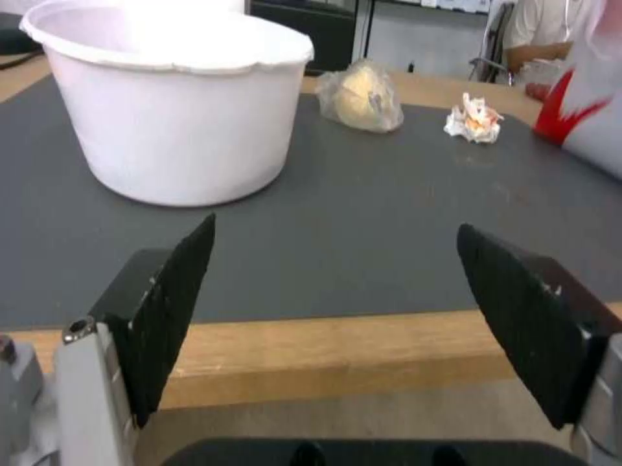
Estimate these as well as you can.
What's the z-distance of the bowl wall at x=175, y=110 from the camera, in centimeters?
approx. 20.5 cm
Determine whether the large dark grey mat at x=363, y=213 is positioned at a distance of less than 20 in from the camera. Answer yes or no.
yes
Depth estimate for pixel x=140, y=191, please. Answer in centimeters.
approx. 23.6 cm
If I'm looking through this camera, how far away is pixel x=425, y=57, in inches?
approx. 129.0 in
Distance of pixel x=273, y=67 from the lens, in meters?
approx. 0.221 m
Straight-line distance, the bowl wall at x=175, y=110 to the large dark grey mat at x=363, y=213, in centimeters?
approx. 16.7 cm
